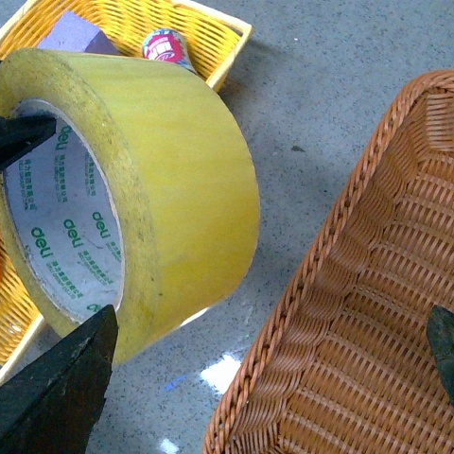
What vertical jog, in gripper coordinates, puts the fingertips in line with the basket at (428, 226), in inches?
It's 3.0 inches down in the gripper's frame.
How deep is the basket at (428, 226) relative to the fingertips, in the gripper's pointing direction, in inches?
About 7.3 inches.
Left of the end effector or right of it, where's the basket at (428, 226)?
Hmm, right.
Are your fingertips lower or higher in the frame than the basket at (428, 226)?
The fingertips are lower in the frame.
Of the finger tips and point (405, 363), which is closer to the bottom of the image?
Point (405, 363) is nearer the bottom of the image than the finger tips.
